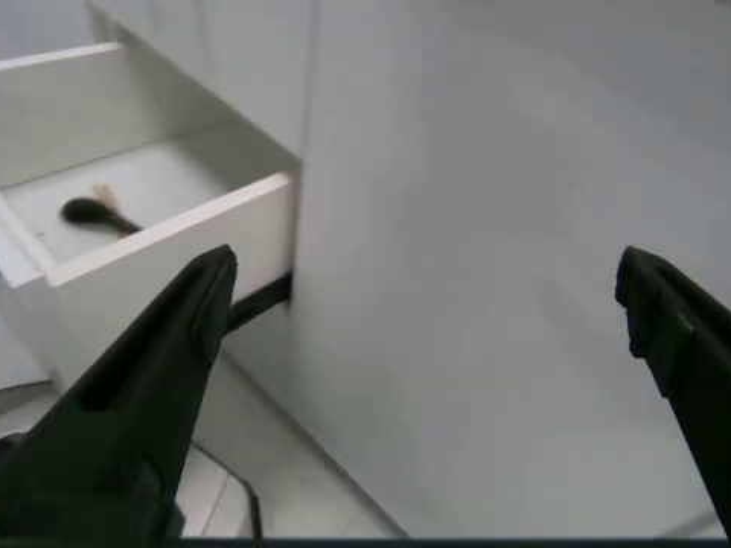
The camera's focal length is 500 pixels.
The distance from the camera to the spot at pixel (172, 172) comes out to 26 in.
The distance from the camera to the spot at pixel (140, 84) is 25 in.
In camera coordinates, the spot at pixel (136, 128) has a depth of 26 in.
In this image, the depth of the spot at pixel (556, 169) is roughly 10 in.
